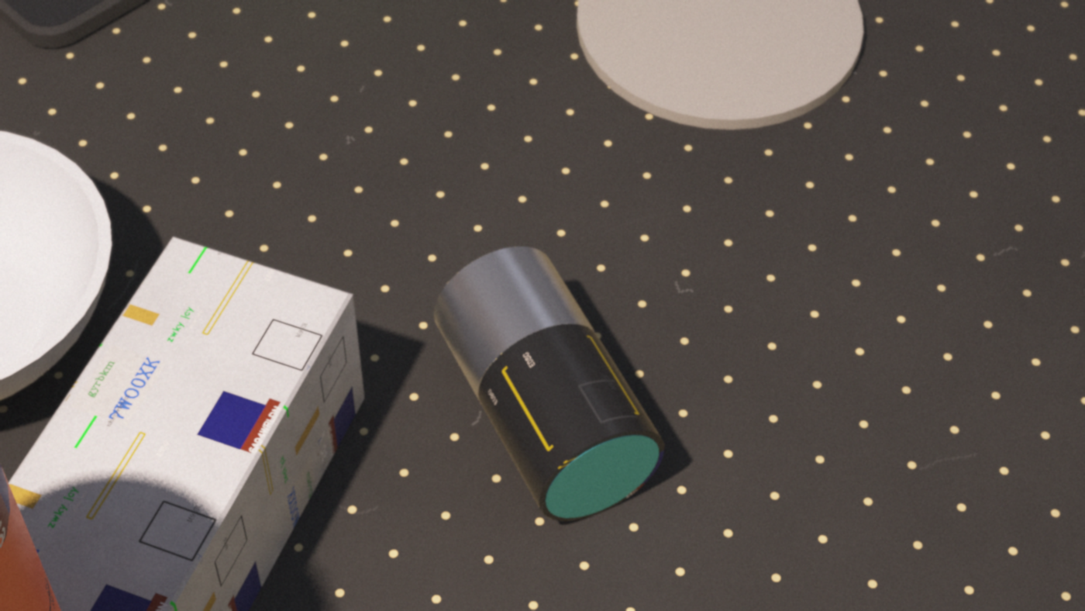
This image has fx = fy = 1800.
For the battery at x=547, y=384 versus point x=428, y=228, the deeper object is point x=428, y=228.
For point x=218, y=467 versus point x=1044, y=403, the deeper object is point x=1044, y=403.
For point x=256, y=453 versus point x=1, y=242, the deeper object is point x=1, y=242.
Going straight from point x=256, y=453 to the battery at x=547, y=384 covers 7.0 centimetres.
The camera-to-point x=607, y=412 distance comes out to 41.4 centimetres.
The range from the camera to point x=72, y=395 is 40.1 centimetres.
